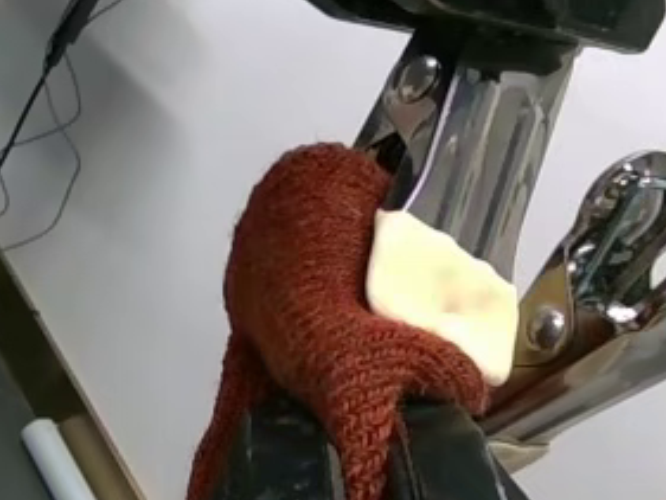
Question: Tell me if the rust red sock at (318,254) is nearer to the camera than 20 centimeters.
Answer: yes

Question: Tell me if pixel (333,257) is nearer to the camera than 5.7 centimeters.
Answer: no

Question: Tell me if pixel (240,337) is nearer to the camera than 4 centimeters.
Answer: no

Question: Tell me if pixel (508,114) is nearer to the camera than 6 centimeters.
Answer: no

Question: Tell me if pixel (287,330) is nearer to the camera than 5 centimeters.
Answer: no

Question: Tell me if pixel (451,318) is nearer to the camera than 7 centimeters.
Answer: no

